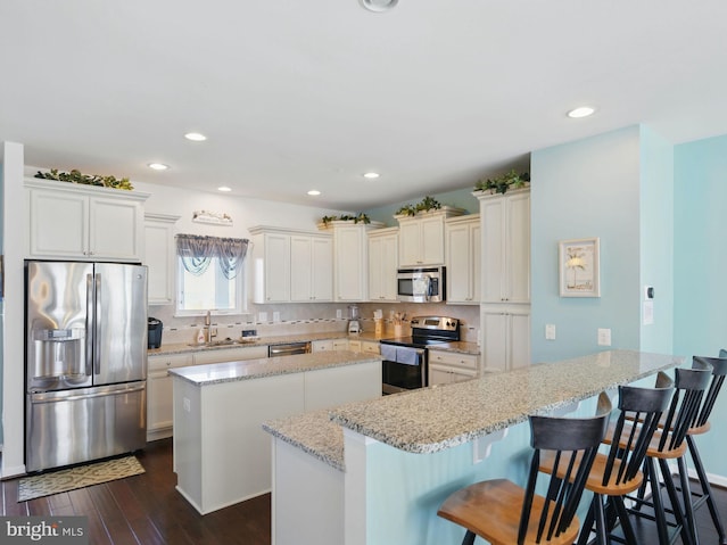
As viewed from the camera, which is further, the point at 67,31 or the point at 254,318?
the point at 254,318

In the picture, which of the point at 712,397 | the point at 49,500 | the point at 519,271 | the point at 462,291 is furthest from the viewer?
the point at 462,291

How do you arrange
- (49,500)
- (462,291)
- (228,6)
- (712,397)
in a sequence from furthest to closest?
(462,291)
(49,500)
(712,397)
(228,6)

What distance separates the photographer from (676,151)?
11.5ft

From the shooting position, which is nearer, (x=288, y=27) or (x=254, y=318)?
(x=288, y=27)

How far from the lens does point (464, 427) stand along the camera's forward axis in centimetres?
137

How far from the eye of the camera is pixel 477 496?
1.64 metres

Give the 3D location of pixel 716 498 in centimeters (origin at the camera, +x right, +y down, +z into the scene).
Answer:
(247, 159, 310)

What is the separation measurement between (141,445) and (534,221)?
154 inches

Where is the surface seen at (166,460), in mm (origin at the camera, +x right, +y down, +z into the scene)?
(-1707, 1628, 3838)

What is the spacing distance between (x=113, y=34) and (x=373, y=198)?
12.6 ft

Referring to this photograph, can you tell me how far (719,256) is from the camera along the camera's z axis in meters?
3.32

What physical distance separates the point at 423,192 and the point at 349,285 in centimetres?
160

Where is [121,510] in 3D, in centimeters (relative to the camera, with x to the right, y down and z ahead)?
(-161, 158, 294)

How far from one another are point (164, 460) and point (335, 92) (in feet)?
11.0

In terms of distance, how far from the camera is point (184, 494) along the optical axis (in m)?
3.12

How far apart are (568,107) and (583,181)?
73 centimetres

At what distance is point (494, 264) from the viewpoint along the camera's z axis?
13.4 feet

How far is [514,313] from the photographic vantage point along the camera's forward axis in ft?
13.0

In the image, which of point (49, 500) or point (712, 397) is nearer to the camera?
point (712, 397)

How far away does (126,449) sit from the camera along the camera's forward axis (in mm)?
3894

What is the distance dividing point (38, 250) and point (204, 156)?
1542 millimetres

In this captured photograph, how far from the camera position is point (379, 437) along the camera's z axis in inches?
51.9
